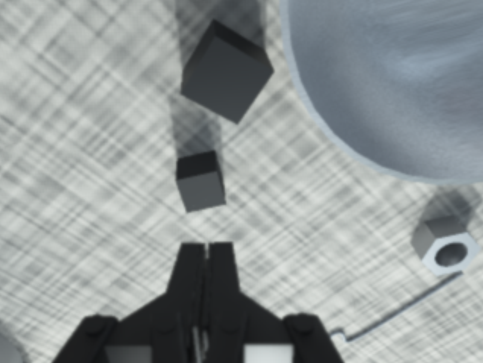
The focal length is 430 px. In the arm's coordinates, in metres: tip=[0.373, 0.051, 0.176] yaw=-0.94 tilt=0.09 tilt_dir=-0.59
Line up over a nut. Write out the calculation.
Nut: at (450, 254)
Spot straight below the gripper: (203, 93)
Offset right in the image ~ 0.153 m
Offset up in the image ~ -0.118 m
Image right, in the arm's axes = (cos(yaw), sin(yaw)) = (cos(-0.94), sin(-0.94)) = (0.590, -0.808)
Image up, in the arm's axes = (-sin(yaw), cos(yaw)) = (0.808, 0.590)
Move = offset right * image right + offset up * image up = 0.153 * (0.590, -0.808) + (-0.118) * (0.808, 0.590) = (-0.005, -0.193) m
Goal = tip + move = (0.373, 0.051) + (-0.005, -0.193) = (0.368, -0.142) m
Distance to move = sqrt((-0.005)**2 + (-0.193)**2) = 0.193 m
Already lined up (within 0.02 m)? 0.193 >= 0.02, so no
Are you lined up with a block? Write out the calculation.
Block: at (225, 72)
Spot straight below the gripper: (203, 93)
Offset right in the image ~ 0.011 m
Offset up in the image ~ 0.022 m
Image right, in the arm's axes = (cos(yaw), sin(yaw)) = (cos(-0.94), sin(-0.94)) = (0.590, -0.808)
Image up, in the arm's axes = (-sin(yaw), cos(yaw)) = (0.808, 0.590)
Move = offset right * image right + offset up * image up = 0.011 * (0.590, -0.808) + 0.022 * (0.808, 0.590) = (0.024, 0.004) m
Goal = tip + move = (0.373, 0.051) + (0.024, 0.004) = (0.397, 0.055) m
Distance to move = sqrt(0.024**2 + 0.004**2) = 0.024 m
Lined up (within 0.02 m)? 0.024 >= 0.02, so no
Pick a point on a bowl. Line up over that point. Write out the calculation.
Bowl: at (462, 40)
Spot straight below the gripper: (203, 93)
Offset right in the image ~ 0.129 m
Offset up in the image ~ 0.022 m
Image right, in the arm's axes = (cos(yaw), sin(yaw)) = (cos(-0.94), sin(-0.94)) = (0.590, -0.808)
Image up, in the arm's axes = (-sin(yaw), cos(yaw)) = (0.808, 0.590)
Move = offset right * image right + offset up * image up = 0.129 * (0.590, -0.808) + 0.022 * (0.808, 0.590) = (0.094, -0.091) m
Goal = tip + move = (0.373, 0.051) + (0.094, -0.091) = (0.467, -0.040) m
Distance to move = sqrt(0.094**2 + (-0.091)**2) = 0.131 m
Already lined up (within 0.02 m)? 0.131 >= 0.02, so no
